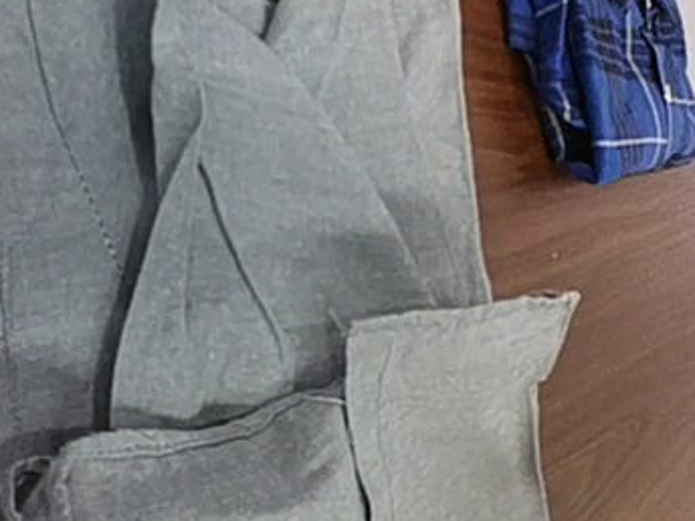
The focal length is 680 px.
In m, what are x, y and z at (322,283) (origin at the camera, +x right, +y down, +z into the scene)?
(-0.008, 0.007, 0.215)

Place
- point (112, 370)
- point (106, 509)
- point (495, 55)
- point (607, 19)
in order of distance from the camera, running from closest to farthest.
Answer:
point (106, 509), point (112, 370), point (495, 55), point (607, 19)

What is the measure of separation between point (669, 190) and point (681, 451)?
21.6cm

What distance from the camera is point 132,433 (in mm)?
154

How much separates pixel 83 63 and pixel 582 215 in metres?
0.317

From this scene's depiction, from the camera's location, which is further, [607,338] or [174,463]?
[607,338]

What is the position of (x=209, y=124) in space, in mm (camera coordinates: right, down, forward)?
(-40, -40, 191)

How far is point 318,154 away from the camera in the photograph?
0.220 meters

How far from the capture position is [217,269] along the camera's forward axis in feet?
0.624

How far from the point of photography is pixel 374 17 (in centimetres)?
25.4

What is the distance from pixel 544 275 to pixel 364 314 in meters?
0.168

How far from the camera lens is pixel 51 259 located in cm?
16.2

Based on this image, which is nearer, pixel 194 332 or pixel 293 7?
pixel 194 332

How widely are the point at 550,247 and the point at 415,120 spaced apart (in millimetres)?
135

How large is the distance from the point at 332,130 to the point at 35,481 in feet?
0.471

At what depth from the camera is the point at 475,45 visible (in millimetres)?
341

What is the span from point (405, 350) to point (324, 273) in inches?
1.41

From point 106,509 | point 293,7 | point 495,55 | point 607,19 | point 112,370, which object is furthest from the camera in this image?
point 607,19

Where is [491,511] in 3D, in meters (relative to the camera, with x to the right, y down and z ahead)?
(0.060, 0.103, 0.263)

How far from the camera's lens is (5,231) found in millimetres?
153

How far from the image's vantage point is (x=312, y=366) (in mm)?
207

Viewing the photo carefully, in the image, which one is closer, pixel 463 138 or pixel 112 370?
pixel 112 370

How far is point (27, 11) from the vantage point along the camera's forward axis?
164 millimetres
